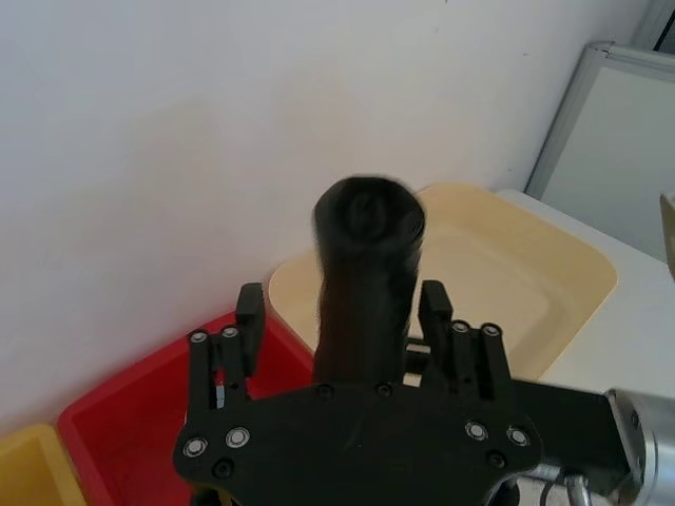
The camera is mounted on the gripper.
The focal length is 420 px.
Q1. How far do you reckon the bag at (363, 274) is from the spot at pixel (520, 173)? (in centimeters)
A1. 82.8 centimeters

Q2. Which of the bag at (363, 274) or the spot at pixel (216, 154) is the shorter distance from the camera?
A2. The bag at (363, 274)

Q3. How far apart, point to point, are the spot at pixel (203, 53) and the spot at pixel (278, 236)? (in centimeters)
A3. 19.3 centimeters

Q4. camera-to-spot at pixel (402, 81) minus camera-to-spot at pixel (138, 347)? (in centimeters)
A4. 7.4 centimeters

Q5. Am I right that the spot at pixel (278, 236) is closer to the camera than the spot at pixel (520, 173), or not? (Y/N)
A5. Y

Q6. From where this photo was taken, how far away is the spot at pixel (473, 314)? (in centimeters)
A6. 52.7 centimeters

